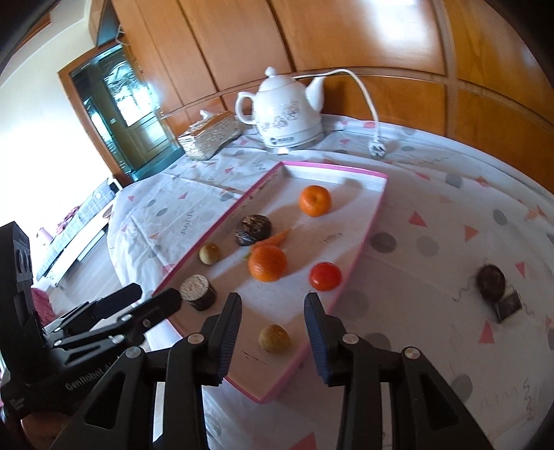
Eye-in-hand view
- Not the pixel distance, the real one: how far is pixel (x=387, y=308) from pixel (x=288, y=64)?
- about 57.8 centimetres
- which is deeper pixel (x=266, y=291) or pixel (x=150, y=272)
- pixel (x=150, y=272)
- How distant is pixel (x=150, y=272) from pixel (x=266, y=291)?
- about 21.1 centimetres
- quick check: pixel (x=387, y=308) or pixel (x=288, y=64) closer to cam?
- pixel (x=387, y=308)
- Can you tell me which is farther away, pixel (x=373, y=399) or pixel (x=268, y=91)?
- pixel (x=268, y=91)
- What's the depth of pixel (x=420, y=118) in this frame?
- about 30.4 centimetres
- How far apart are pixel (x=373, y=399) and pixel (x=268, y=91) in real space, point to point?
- about 47.9 centimetres
